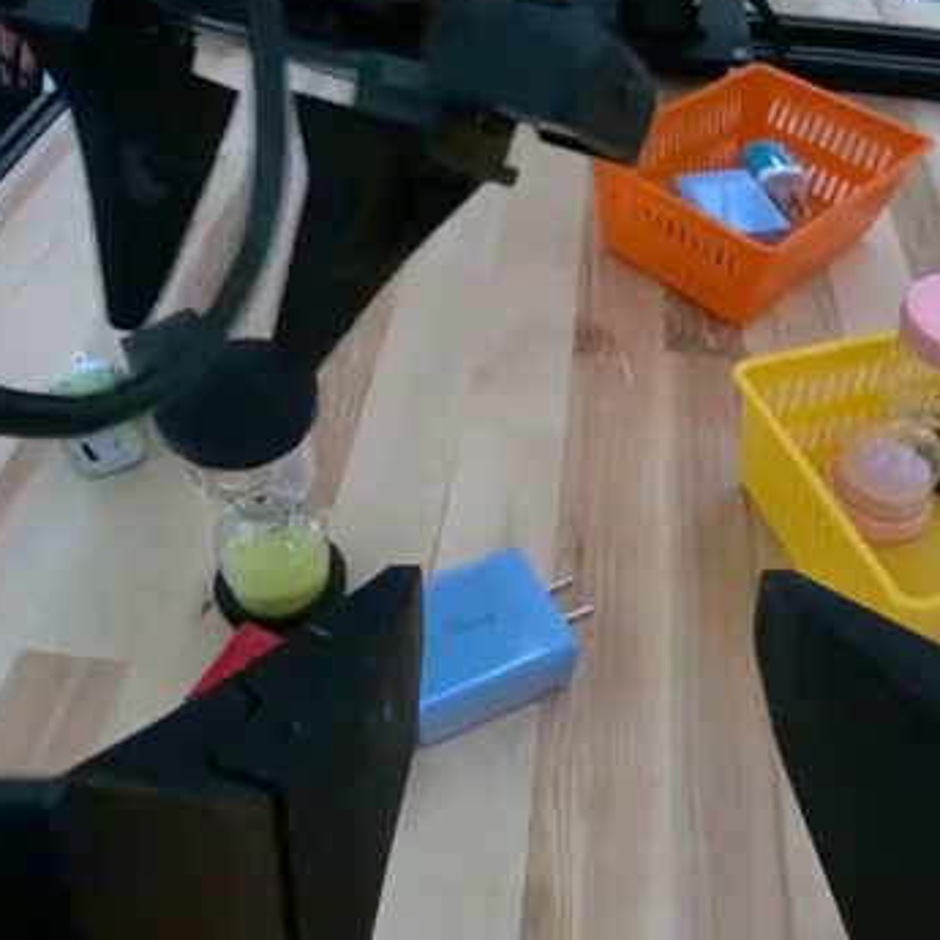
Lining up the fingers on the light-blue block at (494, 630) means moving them 0.015 m to the left and 0.096 m down.
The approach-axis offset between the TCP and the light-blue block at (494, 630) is 0.149 m.
